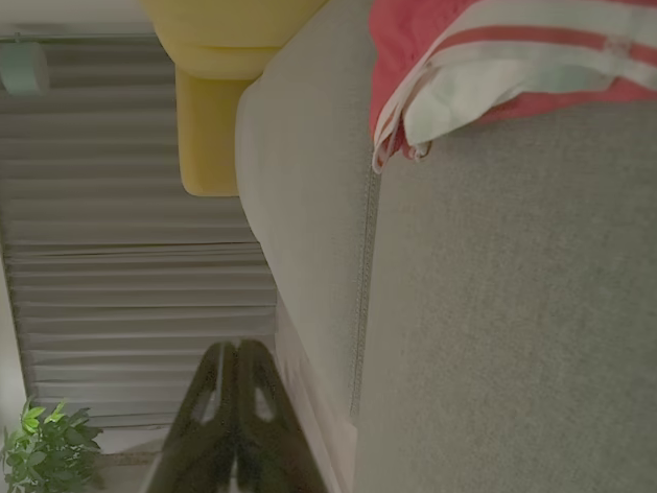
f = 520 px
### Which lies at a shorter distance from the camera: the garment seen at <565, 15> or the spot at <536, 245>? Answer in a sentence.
The garment seen at <565, 15> and the spot at <536, 245> differ in depth, and the closer of them is the garment seen at <565, 15>.

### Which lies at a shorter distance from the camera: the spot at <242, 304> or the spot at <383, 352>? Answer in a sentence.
The spot at <242, 304> and the spot at <383, 352> differ in depth, and the closer of them is the spot at <383, 352>.

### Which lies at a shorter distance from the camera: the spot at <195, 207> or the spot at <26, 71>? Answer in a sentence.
The spot at <195, 207> and the spot at <26, 71> differ in depth, and the closer of them is the spot at <26, 71>.

